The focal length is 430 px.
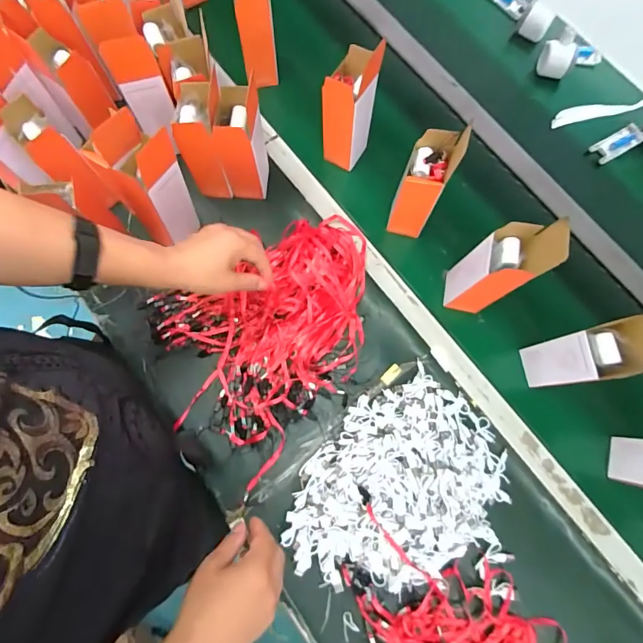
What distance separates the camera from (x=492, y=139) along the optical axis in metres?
0.78

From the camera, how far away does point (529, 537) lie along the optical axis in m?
0.64

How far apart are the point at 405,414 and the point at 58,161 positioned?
619 mm

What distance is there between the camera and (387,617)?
23.73 inches

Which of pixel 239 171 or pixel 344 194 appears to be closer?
pixel 239 171

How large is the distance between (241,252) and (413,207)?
291 millimetres

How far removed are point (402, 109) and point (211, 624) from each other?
83.0 cm

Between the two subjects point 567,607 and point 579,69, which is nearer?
point 567,607

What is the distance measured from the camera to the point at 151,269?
47.5cm

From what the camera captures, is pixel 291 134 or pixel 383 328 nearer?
pixel 383 328

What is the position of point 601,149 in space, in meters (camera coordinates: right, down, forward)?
(0.511, -0.315, 0.769)

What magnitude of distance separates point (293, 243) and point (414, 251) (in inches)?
8.39

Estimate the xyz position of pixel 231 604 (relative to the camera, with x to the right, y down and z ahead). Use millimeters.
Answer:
(-84, 263, 404)

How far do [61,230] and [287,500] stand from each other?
1.514 feet

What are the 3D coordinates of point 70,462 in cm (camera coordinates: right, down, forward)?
(-18.0, 10.1, 30.8)

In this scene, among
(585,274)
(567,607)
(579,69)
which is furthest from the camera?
(579,69)

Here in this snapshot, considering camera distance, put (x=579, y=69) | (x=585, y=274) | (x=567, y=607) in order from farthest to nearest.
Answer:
(x=579, y=69)
(x=585, y=274)
(x=567, y=607)

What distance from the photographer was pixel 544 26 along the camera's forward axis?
0.78 meters

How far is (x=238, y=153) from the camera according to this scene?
60.9cm

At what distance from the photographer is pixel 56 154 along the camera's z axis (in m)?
0.58

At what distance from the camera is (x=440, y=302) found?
73.4 centimetres

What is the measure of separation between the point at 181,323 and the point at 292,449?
262mm

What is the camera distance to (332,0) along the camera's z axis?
0.87 meters
